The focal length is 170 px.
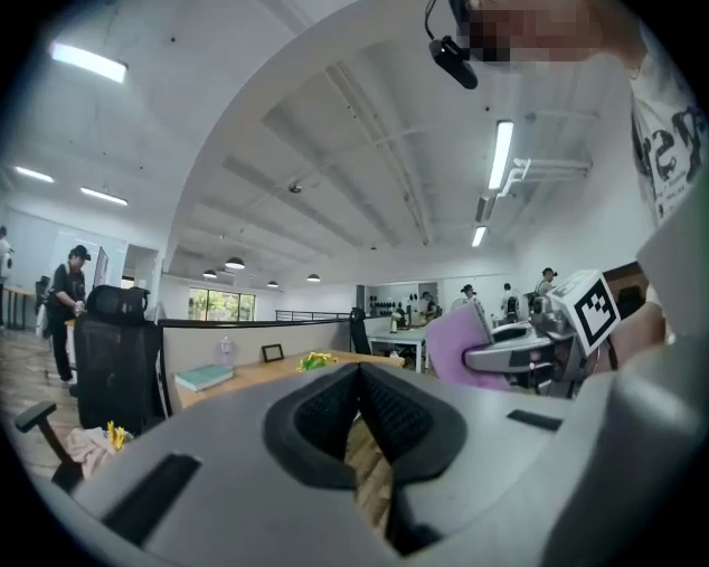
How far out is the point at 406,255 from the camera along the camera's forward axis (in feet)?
17.963

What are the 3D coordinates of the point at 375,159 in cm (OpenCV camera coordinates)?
(33.7, -204.5, 237.6)

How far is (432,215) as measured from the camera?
365.8 centimetres

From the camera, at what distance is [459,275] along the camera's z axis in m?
4.702

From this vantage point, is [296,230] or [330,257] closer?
[296,230]

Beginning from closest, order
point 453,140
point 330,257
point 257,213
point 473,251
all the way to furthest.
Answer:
point 453,140, point 257,213, point 473,251, point 330,257

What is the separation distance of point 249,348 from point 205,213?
4393 millimetres

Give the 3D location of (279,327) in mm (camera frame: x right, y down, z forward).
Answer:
(-550, 320, 1153)

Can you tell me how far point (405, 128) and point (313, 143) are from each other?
1380 mm

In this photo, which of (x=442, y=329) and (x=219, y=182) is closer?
(x=442, y=329)

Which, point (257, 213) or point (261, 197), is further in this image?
point (257, 213)

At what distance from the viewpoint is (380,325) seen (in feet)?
9.169

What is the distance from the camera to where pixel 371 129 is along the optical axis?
5.549 feet

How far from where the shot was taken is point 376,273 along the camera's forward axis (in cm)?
569.5

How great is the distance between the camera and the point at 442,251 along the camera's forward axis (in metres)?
5.043

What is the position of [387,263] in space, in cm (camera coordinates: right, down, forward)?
(112.7, -68.9, 564.9)

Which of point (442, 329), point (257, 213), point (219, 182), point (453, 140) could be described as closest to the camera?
point (442, 329)

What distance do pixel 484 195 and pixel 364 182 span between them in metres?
2.148

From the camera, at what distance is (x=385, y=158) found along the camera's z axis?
6.929 ft

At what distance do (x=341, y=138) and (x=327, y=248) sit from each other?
163.36 inches

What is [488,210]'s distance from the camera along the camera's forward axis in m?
2.370

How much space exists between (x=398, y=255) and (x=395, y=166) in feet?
11.655

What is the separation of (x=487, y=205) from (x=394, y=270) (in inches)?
139.33
